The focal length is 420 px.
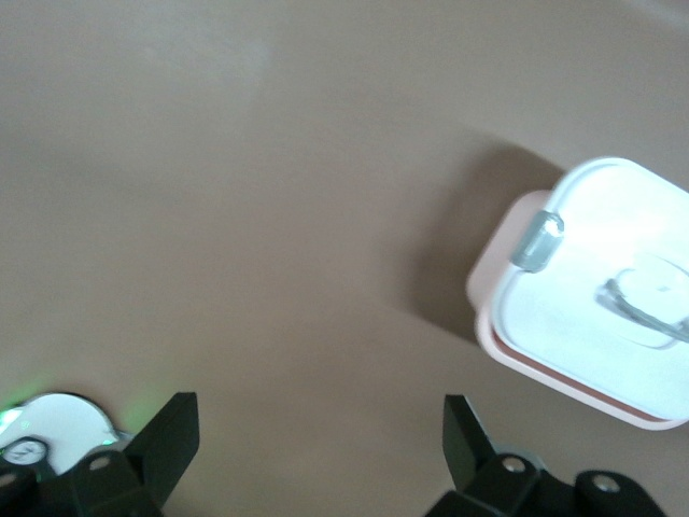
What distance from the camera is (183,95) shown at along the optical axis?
0.520m

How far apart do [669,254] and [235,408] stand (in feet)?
1.979

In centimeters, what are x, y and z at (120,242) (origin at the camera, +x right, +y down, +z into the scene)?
(-31.3, -2.8, 57.0)

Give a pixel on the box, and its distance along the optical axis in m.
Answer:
[602, 291], 0.461 m

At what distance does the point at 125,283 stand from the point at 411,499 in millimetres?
560

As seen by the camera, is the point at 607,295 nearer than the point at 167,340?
Yes

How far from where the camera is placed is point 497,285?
0.480 meters

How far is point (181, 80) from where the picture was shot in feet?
1.690

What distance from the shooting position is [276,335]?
0.610m

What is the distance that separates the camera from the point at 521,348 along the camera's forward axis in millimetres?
475

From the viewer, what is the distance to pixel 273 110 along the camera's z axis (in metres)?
0.526

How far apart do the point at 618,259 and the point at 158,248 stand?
0.571 meters

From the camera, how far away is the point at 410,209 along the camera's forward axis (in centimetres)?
56.2

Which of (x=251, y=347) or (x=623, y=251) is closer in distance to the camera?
(x=623, y=251)

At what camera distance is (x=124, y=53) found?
0.505 meters

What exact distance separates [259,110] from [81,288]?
1.168 feet

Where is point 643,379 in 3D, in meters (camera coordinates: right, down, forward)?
(0.341, 0.135, 0.478)

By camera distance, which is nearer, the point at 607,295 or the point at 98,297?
the point at 607,295
